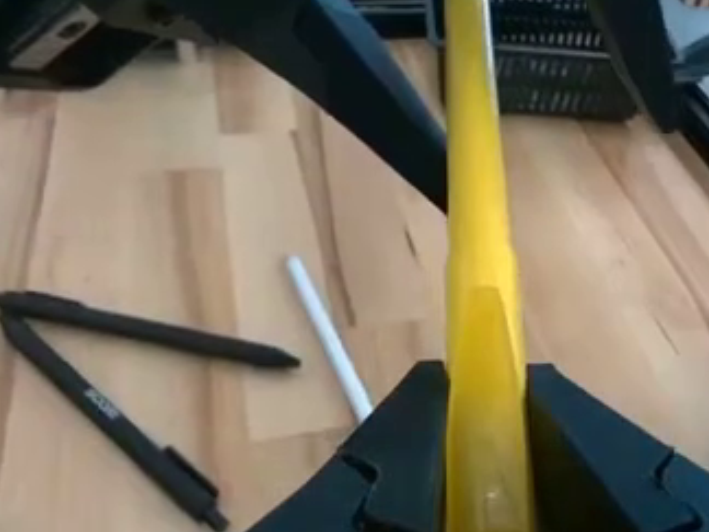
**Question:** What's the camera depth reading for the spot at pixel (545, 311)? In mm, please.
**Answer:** 342 mm

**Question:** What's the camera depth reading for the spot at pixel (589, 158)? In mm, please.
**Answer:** 429 mm

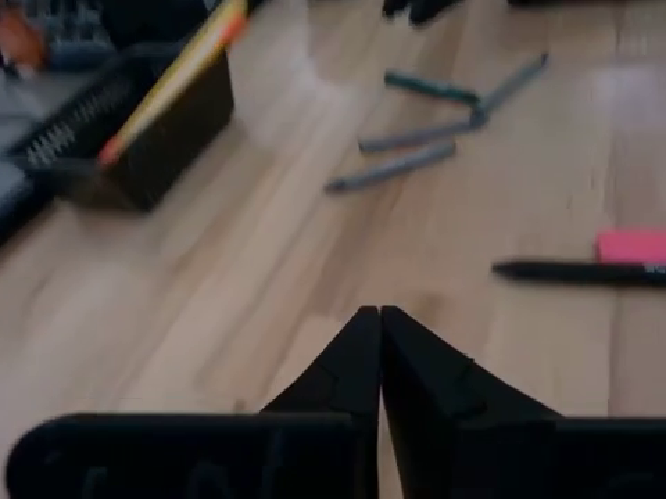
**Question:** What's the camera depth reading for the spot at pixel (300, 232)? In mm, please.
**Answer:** 270 mm

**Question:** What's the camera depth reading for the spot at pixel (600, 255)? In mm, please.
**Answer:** 206 mm

